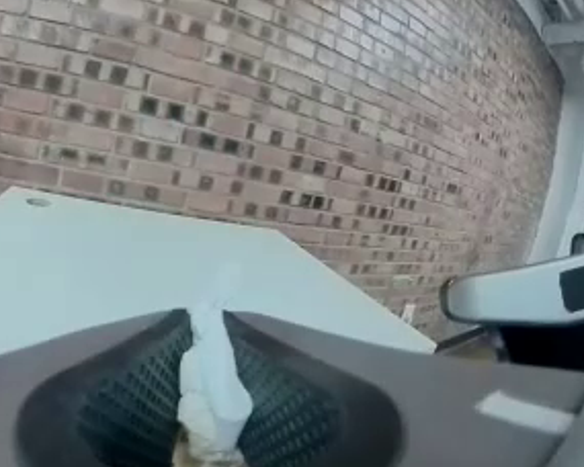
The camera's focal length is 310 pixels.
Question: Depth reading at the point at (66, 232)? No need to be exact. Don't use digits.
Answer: Forty-nine centimetres

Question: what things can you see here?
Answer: a white table, a brick wall, gripper fingers, a crumpled whitish item and a white and black object on the right.

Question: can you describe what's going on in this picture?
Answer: two dark, textured gripper fingers at the bottom of the view are pinching a crumpled whitish item in front of a white tabletop. behind it is a brick wall with a mix of reddish, tan and dark bricks. part of a white and black object shows at the right edge.

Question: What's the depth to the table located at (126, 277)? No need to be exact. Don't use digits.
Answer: Forty-five centimetres

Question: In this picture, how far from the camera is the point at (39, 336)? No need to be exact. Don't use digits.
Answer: Twenty-six centimetres

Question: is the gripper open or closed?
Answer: mostly closed, pinching something

